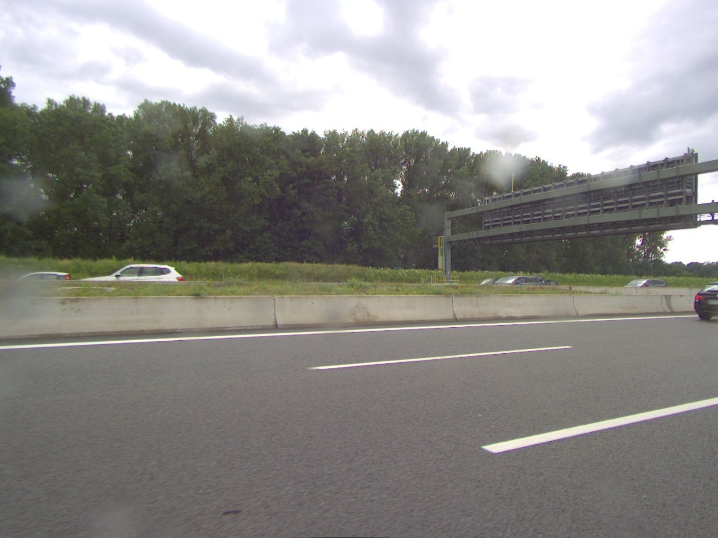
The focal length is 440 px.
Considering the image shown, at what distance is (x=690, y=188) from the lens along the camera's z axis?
1386 inches

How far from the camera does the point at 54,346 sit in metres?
7.74

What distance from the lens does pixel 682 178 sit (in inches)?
1403

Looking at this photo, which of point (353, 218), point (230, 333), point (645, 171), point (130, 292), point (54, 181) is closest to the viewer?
point (230, 333)

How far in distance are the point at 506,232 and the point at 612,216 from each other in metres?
13.8

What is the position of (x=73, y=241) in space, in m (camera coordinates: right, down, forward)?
(-43.30, -3.92, 65.98)

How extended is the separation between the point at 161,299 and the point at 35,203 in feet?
232

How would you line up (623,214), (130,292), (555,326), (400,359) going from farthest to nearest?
(623,214) > (555,326) > (130,292) > (400,359)

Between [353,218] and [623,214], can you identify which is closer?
[623,214]

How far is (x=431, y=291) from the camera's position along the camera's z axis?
1414cm

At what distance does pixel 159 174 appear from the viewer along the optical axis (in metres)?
66.0

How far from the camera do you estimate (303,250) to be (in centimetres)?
7657

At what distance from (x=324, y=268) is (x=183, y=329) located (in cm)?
4494

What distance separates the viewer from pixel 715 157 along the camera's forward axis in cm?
3183

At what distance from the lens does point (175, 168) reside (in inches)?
2656

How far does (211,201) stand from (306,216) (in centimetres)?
1596

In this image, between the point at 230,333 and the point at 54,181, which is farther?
the point at 54,181

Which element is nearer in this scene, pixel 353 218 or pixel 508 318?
pixel 508 318

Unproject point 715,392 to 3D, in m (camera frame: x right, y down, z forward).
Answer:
(4.62, 1.54, 5.83)

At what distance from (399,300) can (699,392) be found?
837 centimetres

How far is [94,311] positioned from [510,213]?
151 ft

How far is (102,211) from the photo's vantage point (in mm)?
63956

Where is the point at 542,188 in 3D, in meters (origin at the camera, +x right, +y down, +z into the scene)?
(18.20, -7.62, 44.42)
